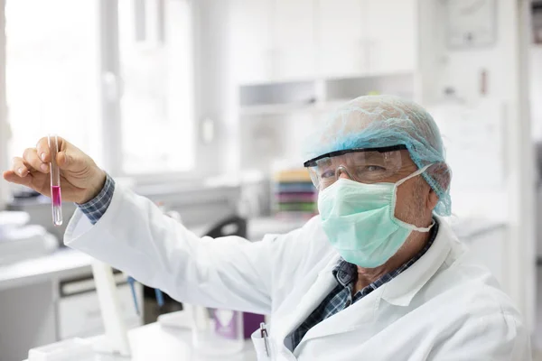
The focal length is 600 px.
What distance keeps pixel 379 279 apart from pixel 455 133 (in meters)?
2.64

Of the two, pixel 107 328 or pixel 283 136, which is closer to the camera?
pixel 107 328

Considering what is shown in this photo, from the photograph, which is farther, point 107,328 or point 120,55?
point 120,55

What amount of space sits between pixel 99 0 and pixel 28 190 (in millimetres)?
1218

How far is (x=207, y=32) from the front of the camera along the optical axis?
14.1 feet

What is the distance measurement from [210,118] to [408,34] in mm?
1564

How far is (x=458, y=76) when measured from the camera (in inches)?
144

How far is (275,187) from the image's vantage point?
12.9 ft

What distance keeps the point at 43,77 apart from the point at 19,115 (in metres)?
0.33

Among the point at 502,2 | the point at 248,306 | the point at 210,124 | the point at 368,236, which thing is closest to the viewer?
the point at 368,236

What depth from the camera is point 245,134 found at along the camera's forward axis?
4215mm

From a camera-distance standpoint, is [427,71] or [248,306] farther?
[427,71]

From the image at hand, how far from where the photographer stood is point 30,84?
3066 mm

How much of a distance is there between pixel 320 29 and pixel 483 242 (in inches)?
64.6

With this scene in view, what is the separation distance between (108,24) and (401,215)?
2871 mm

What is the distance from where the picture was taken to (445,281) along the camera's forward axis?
44.4 inches

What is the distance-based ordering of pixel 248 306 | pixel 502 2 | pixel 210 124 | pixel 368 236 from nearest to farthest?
pixel 368 236
pixel 248 306
pixel 502 2
pixel 210 124

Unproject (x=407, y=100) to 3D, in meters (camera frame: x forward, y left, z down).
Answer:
(1.20, -0.28, -0.16)

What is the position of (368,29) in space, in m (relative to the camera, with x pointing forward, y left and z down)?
(3.62, -0.59, -0.92)

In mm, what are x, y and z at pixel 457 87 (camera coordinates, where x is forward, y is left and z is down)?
(3664, -1148, -570)

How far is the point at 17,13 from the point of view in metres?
2.97

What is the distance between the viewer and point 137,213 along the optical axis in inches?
54.9

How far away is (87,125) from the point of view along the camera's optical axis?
3607 mm
